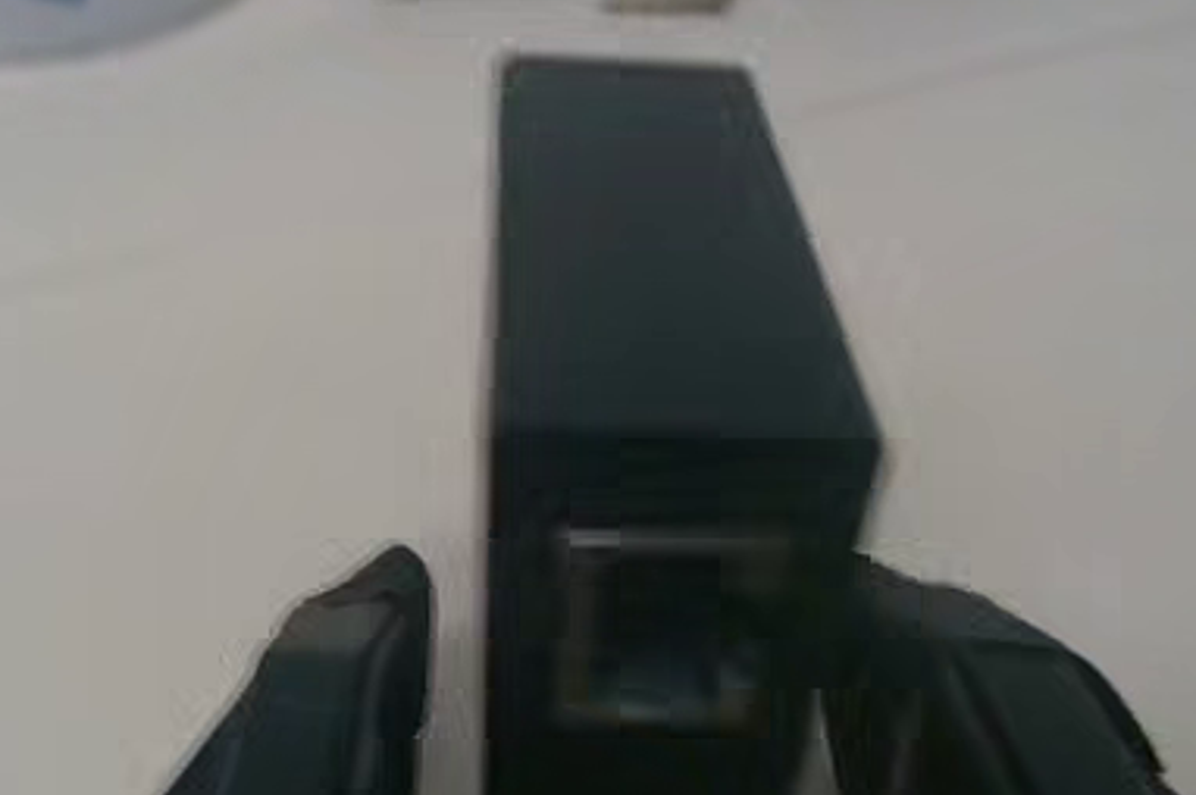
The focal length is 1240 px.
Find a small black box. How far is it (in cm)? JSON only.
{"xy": [662, 364], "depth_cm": 7.6}
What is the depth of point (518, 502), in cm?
7.3
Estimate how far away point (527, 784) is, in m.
0.08
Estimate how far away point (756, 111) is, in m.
0.10
